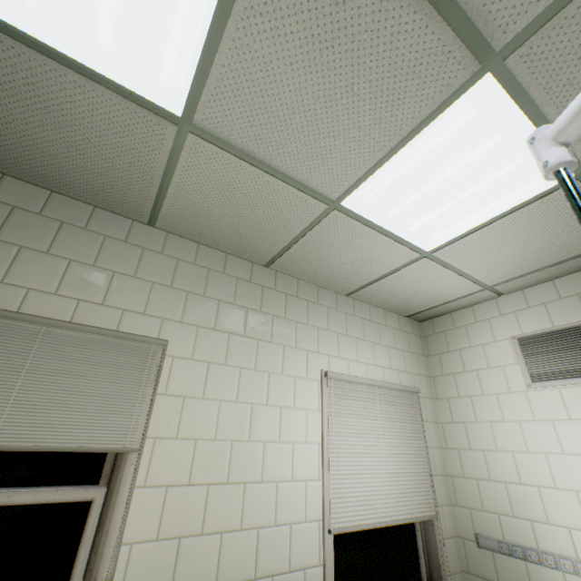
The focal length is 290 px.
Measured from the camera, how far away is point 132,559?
1520 mm

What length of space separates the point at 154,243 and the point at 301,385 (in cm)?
165

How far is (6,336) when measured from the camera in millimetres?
1541

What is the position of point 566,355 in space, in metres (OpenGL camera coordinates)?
(2.36, -0.56, -2.48)

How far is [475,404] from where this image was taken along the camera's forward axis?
2984 millimetres

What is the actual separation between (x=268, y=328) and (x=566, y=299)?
268cm

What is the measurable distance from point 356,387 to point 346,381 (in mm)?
127

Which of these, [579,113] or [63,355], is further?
[63,355]

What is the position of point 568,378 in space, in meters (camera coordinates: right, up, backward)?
(2.33, -0.73, -2.44)

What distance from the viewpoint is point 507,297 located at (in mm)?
3010

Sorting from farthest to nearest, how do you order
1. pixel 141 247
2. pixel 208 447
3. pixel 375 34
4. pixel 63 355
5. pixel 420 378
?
pixel 420 378
pixel 141 247
pixel 208 447
pixel 63 355
pixel 375 34

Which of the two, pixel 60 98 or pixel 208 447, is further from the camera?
pixel 208 447

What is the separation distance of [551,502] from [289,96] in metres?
3.48

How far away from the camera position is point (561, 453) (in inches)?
92.8

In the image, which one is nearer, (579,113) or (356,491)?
(579,113)

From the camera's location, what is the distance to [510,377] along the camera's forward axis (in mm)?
2793

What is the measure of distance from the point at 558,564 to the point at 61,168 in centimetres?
443

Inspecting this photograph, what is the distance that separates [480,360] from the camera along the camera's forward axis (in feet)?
10.0

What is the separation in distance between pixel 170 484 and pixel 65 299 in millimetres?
1284

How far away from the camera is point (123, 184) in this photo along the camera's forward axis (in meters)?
1.87

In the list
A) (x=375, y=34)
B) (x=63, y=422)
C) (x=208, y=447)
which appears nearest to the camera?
(x=375, y=34)

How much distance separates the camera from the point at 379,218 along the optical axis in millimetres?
2062

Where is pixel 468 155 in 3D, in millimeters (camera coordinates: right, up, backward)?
(979, 740, -1595)
